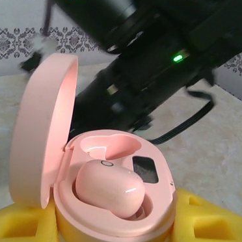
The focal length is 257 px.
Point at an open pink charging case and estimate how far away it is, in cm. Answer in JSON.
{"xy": [123, 240], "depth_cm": 6.5}
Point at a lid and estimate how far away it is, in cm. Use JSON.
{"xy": [42, 130], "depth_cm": 5.9}
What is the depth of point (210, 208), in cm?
7.4
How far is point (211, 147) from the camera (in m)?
0.54
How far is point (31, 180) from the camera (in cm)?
6.4
